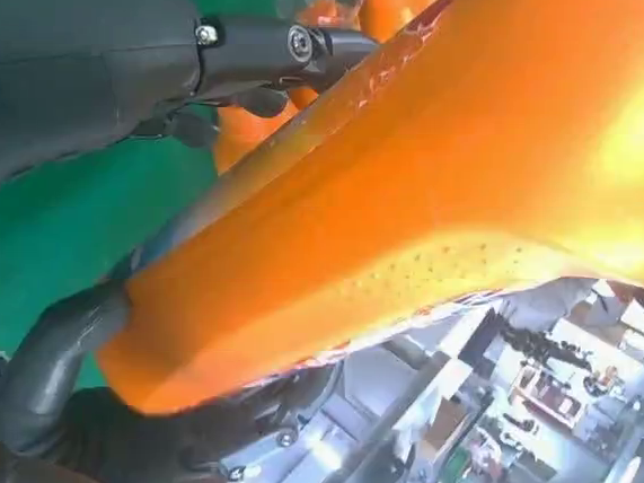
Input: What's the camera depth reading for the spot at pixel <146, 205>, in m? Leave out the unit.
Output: 0.345
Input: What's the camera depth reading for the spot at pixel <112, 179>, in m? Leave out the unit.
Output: 0.318
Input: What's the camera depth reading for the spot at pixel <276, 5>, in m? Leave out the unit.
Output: 0.341
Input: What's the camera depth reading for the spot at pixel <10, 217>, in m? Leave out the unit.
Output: 0.278
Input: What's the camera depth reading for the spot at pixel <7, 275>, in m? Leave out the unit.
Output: 0.290
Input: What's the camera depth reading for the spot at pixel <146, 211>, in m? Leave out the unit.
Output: 0.346
